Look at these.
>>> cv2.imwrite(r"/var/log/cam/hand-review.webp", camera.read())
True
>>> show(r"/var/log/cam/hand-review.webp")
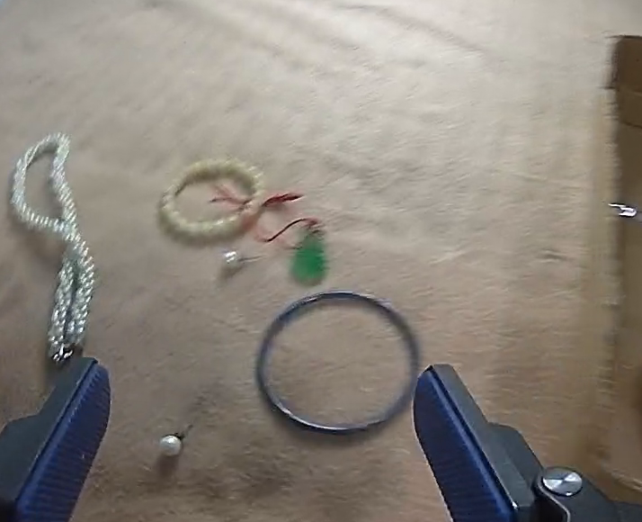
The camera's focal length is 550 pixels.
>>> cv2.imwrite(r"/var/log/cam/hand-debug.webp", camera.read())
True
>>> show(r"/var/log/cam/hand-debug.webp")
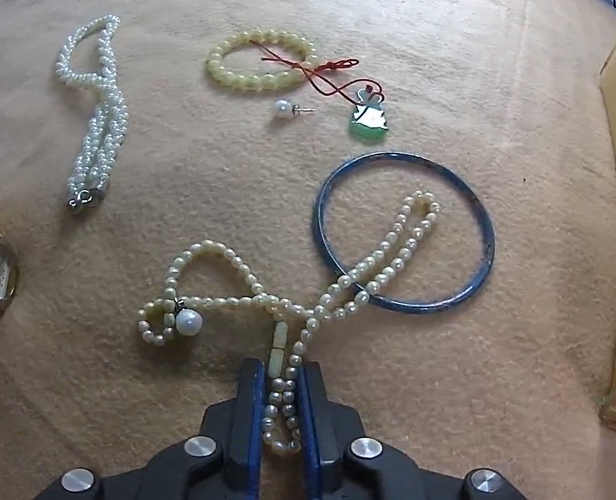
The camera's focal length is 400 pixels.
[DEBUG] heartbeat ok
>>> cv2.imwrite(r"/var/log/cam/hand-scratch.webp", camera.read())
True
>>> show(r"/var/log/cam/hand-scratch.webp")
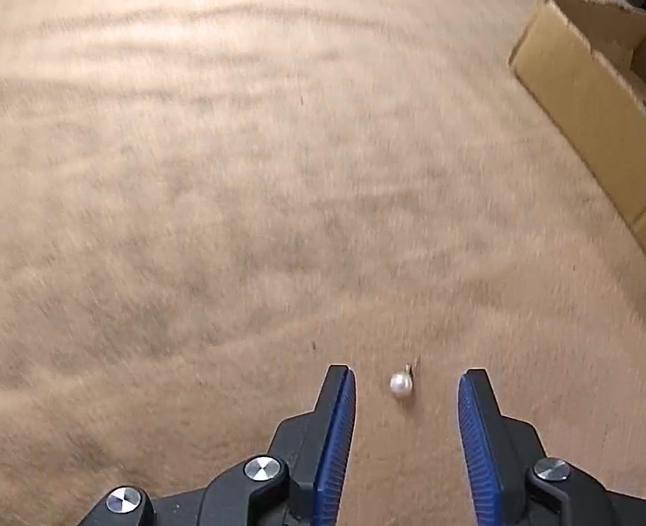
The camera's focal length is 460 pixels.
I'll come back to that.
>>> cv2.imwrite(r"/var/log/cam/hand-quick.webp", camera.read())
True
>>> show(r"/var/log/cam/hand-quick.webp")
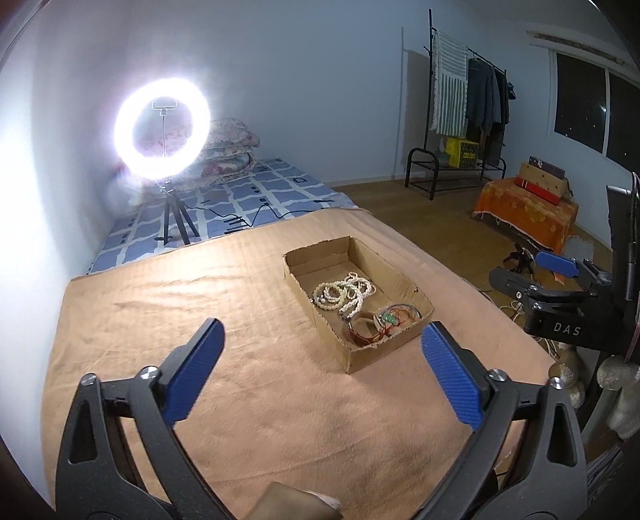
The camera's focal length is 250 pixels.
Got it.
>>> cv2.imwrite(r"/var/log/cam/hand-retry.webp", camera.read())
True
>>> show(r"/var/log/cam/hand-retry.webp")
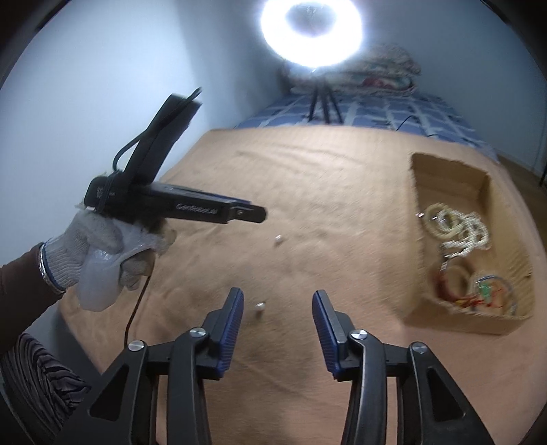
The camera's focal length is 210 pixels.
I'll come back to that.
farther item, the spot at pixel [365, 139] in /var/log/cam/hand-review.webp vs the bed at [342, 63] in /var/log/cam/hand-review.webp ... The bed at [342, 63] in /var/log/cam/hand-review.webp.
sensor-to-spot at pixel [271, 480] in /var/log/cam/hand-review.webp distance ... 21.2 centimeters.
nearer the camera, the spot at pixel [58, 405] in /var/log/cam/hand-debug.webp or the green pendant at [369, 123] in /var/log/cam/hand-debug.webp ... The spot at pixel [58, 405] in /var/log/cam/hand-debug.webp.
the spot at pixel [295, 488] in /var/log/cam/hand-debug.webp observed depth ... 10.3 centimeters.
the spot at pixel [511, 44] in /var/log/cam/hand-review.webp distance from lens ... 37.8 centimeters.
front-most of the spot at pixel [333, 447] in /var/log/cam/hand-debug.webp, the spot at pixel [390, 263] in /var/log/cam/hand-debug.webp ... The spot at pixel [333, 447] in /var/log/cam/hand-debug.webp.
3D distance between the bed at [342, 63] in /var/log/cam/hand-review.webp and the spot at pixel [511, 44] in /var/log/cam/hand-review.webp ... 13.2 centimeters.
